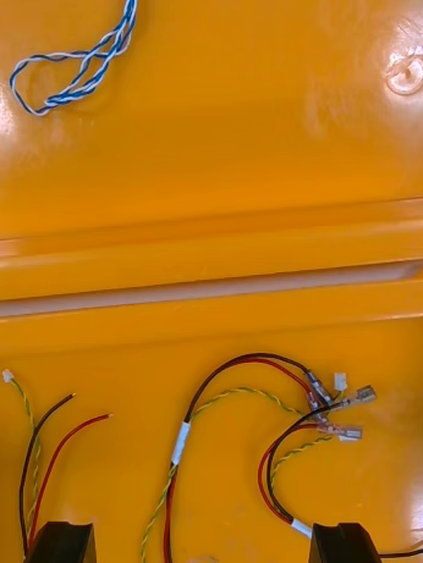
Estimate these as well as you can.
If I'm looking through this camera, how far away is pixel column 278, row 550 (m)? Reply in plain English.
The camera is 0.259 metres from pixel column 278, row 550.
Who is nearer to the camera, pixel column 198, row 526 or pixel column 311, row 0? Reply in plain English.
That would be pixel column 311, row 0.
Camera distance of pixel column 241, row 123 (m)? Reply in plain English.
I'd estimate 0.223 metres.
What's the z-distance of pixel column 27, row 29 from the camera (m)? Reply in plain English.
Pixel column 27, row 29 sits about 0.215 metres away.
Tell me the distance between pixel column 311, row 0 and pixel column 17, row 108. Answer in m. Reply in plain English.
About 0.139 metres.
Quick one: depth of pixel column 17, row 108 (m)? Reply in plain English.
Approximately 0.220 metres.
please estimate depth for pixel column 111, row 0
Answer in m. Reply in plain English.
It's about 0.214 metres away.
